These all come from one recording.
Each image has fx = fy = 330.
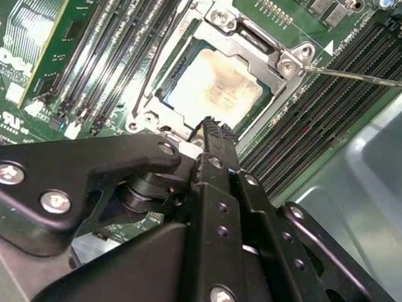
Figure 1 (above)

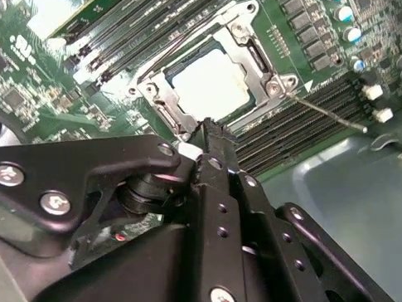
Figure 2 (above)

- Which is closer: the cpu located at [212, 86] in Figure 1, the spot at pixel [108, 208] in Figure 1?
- The spot at pixel [108, 208] in Figure 1
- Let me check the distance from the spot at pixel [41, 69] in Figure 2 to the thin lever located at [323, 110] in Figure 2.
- 19.7 cm
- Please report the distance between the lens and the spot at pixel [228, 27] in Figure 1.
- 17.2 cm
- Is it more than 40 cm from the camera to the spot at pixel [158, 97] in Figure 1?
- Nope
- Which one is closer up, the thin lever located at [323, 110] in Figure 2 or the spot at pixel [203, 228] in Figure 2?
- The spot at pixel [203, 228] in Figure 2
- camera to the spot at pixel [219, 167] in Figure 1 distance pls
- 12.7 cm
